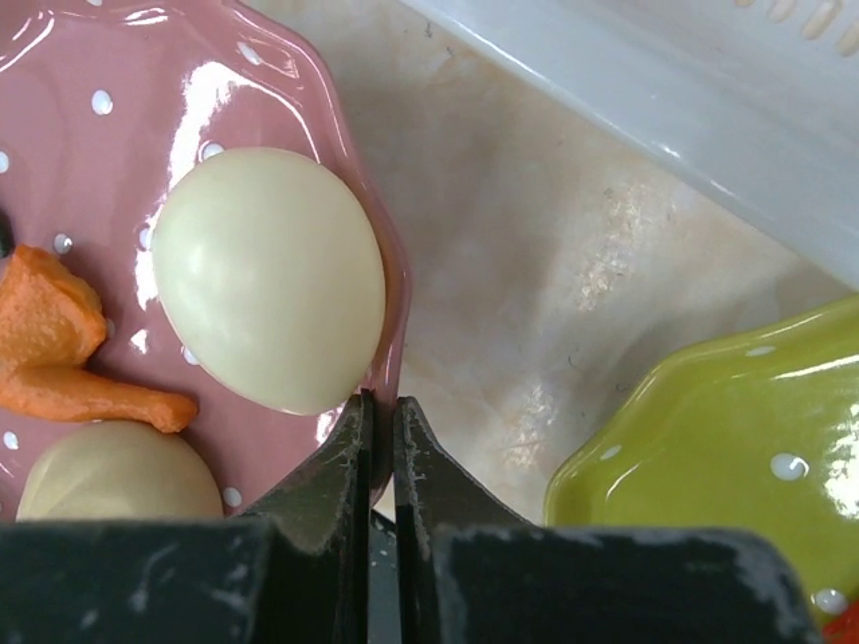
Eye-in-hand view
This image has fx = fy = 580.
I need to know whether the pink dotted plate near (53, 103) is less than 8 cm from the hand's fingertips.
No
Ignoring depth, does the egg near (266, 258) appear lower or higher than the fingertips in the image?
Higher
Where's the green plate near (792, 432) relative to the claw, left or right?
Right
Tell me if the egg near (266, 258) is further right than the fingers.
No
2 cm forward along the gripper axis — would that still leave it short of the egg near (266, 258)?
No
